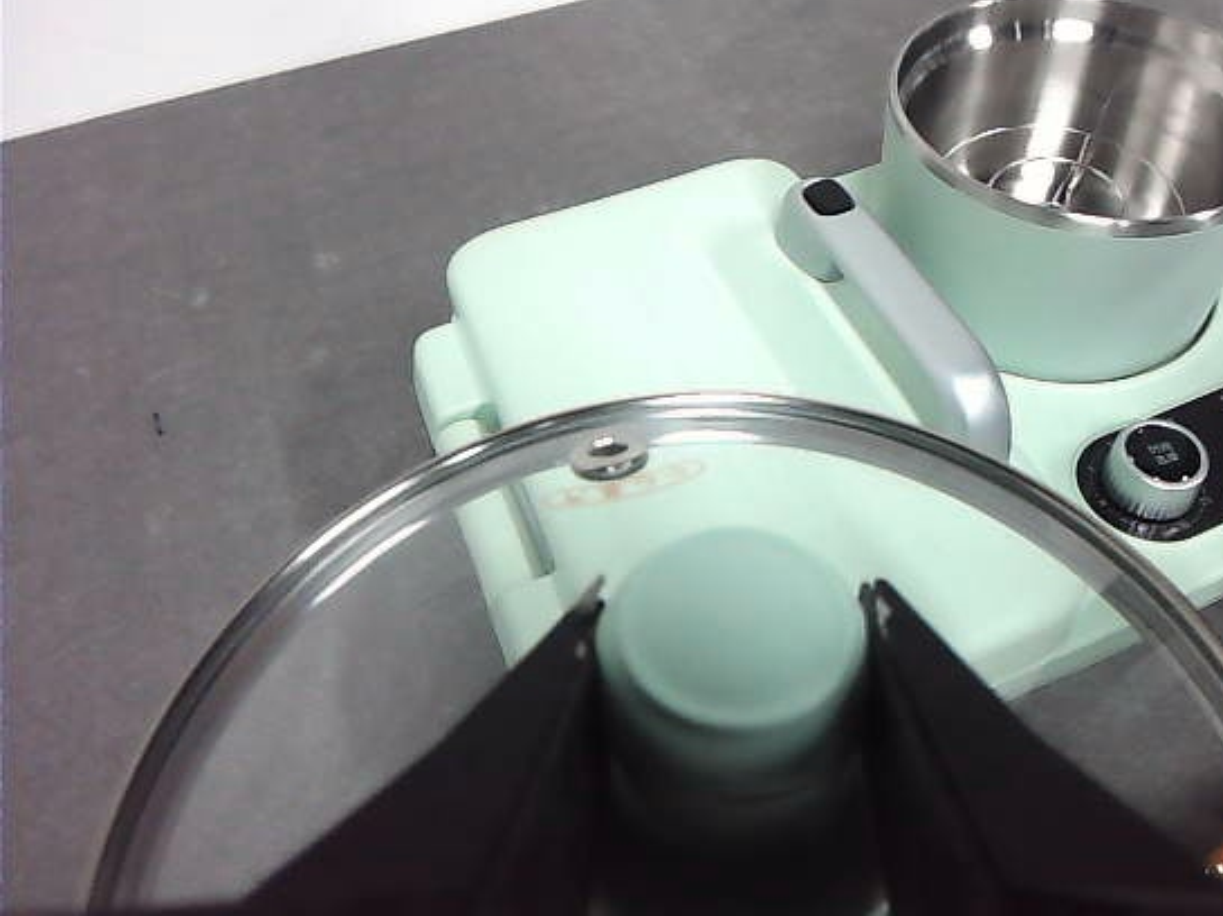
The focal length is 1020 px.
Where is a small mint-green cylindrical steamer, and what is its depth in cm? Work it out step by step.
Location: (1089, 151)
Opposite edges: (1031, 376), (1116, 4)
Size in the image = sqrt((1116 - 1031)^2 + (376 - 4)^2) = 382 px
Physical size: about 17.3 cm
Depth = focal length * physical size / size in the image = 1020 * 17.3 / 382 = 46.2 cm
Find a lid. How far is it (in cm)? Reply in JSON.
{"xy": [690, 501], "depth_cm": 18.4}
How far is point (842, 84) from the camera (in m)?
0.66
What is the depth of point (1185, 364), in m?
0.43
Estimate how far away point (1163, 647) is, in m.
0.16
